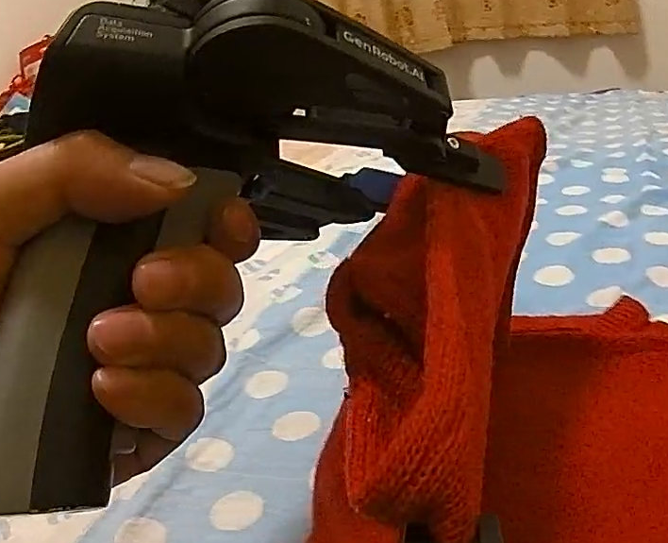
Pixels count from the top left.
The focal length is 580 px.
<question>how far is pixel (255, 76) from the polka-dot bedspread at (627, 185) in real life
Reply in plain English.</question>
<answer>Roughly 22.0 inches.</answer>
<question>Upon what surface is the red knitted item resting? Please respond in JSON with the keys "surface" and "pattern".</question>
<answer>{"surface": "bed", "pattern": "white dots on light blue"}</answer>
<question>Assess if pixel (580, 515) is at a larger distance from the camera than the polka-dot bedspread at (627, 185).</question>
<answer>no</answer>
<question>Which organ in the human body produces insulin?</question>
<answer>The pancreas</answer>
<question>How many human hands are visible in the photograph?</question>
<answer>One human hand is visible.</answer>
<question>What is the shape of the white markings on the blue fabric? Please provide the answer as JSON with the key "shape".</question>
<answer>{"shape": "round"}</answer>
